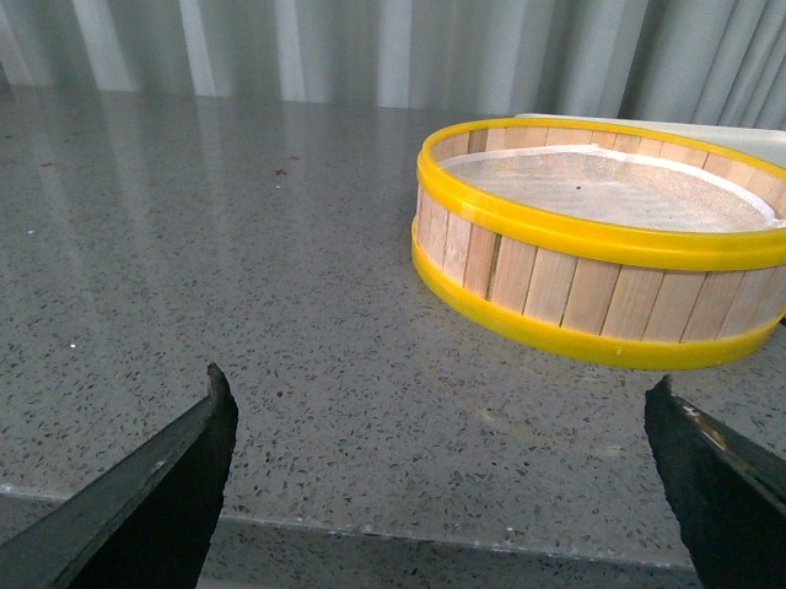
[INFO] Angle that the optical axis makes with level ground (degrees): 31°
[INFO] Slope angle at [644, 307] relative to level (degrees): 89°
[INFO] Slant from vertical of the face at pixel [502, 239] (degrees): 10°
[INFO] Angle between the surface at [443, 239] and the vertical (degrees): 2°
